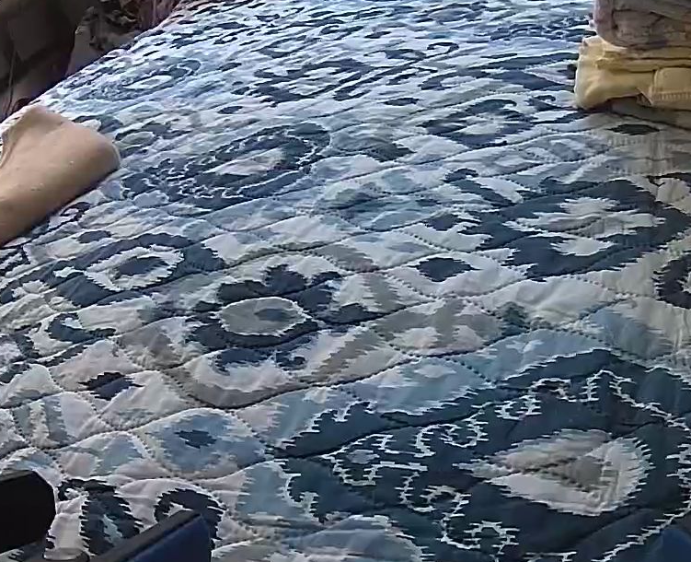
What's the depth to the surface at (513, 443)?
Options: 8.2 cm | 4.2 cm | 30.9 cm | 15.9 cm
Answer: 30.9 cm
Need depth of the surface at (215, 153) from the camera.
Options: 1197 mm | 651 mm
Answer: 651 mm
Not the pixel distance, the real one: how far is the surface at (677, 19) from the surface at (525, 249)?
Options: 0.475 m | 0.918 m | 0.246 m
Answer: 0.246 m
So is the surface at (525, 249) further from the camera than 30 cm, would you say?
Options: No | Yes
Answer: Yes
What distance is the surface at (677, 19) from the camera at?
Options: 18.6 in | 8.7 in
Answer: 18.6 in
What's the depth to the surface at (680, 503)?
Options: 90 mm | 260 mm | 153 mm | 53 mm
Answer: 260 mm
